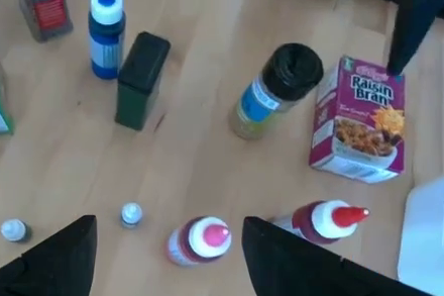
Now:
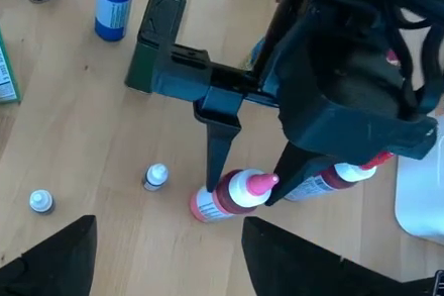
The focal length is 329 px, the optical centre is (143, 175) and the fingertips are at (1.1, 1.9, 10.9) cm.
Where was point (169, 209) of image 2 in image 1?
[143, 249]
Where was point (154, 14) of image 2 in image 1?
[136, 59]
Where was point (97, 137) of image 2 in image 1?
[81, 171]
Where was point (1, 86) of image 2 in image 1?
out of view
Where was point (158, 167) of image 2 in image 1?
[130, 206]
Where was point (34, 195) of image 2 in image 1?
[5, 225]
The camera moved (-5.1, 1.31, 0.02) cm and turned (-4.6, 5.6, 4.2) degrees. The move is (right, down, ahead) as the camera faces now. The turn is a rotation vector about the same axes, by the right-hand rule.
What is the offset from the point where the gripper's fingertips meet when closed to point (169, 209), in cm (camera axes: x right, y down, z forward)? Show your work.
In image 1: (143, 249)
Lens distortion: small
Corrected for the turn = (143, 249) rotated by (4.6, -5.6, -4.2) degrees = (115, 223)
Parallax in x = 115 − 169 = -54 px
Pixels from centre = 115 − 143 = -28 px
Depth = (focal length × move right − pixels from centre × move ahead) ÷ parallax = (329 × (-5.1) − (-28) × 0.02) ÷ (-54) = (-1677.9 − (-0.56)) ÷ (-54) = -1677.34 ÷ (-54) = 31.1 cm
Right of the camera = (x − centre x) × depth ÷ focal length = (169 − 143) × 31.1 ÷ 329 = 2.5 cm
Down from the camera = (y − centre y) × depth ÷ focal length = (209 − 175) × 31.1 ÷ 329 = 3.2 cm
From the fingertips = (right, down, depth) − fingertips = (2.5, 3.2, 31.1) − (1.1, 1.9, 10.9) = (1.4, 1.3, 20.2) cm
Between the fingers? no
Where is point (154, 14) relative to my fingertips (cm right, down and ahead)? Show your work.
In image 1: (136, 59)
Lens distortion: small
Corrected for the turn = (136, 59) rotated by (4.6, -5.6, -4.2) degrees = (93, 29)
Parallax in x = 93 − 154 = -61 px
Pixels from centre = 93 − 143 = -50 px
Depth = (focal length × move right − pixels from centre × move ahead) ÷ parallax = (329 × (-5.1) − (-50) × 0.02) ÷ (-61) = (-1677.9 − (-1)) ÷ (-61) = -1676.9 ÷ (-61) = 27.5 cm
Right of the camera = (x − centre x) × depth ÷ focal length = (154 − 143) × 27.5 ÷ 329 = 0.9 cm
Down from the camera = (y − centre y) × depth ÷ focal length = (14 − 175) × 27.5 ÷ 329 = -13.5 cm
From the fingertips = (right, down, depth) − fingertips = (0.9, -13.5, 27.5) − (1.1, 1.9, 10.9) = (-0.2, -15.4, 16.6) cm
Between the fingers? no
